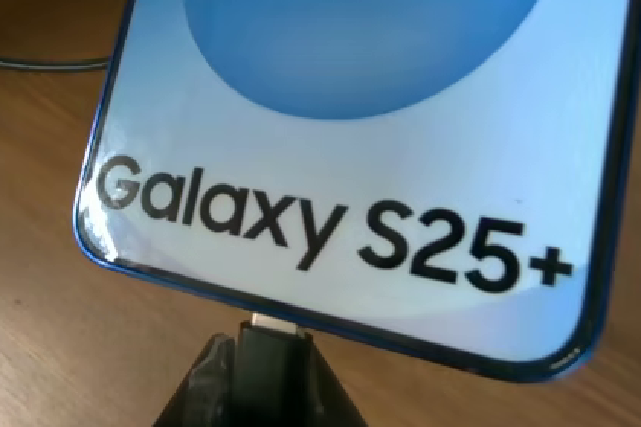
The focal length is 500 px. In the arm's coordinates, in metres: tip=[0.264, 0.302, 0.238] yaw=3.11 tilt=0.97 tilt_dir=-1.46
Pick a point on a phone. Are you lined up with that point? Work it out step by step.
Phone: pixel (353, 177)
Where the gripper would land if lowered straight down: (267, 360)
Offset right in the picture ≈ 0.019 m
Offset up in the picture ≈ 0.019 m
Picture right, in the arm's axes = (cos(yaw), sin(yaw)) = (cos(3.11), sin(3.11)) = (-1.000, 0.032)
Picture up, in the arm's axes = (-sin(yaw), cos(yaw)) = (-0.032, -1.000)
Move = offset right × picture right + offset up × picture up = 0.019 × (-1.000, 0.032) + 0.019 × (-0.032, -1.000) = (-0.020, -0.018) m
New position = tip + move = (0.264, 0.302) + (-0.020, -0.018) = (0.244, 0.284) m
Length of the move = √((-0.020)² + (-0.018)²) = 0.027 m
Lined up (within 0.02 m)? 0.027 ≥ 0.02, so no
